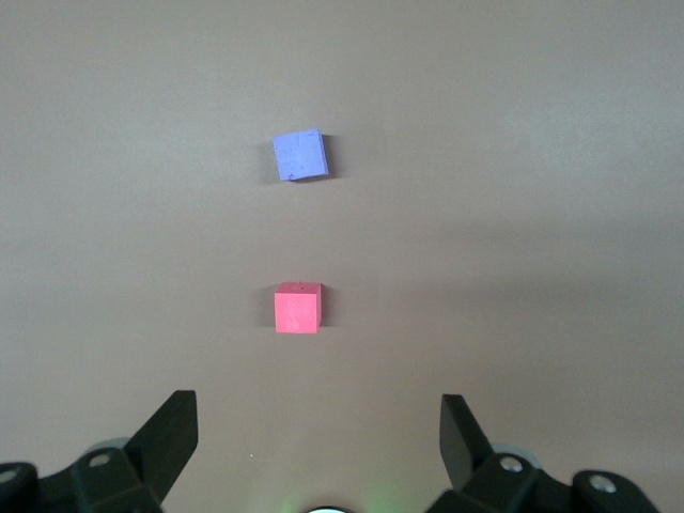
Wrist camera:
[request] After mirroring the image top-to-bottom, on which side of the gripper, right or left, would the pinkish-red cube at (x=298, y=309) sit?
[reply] left
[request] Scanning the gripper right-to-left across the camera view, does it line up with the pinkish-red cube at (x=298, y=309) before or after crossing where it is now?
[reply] after
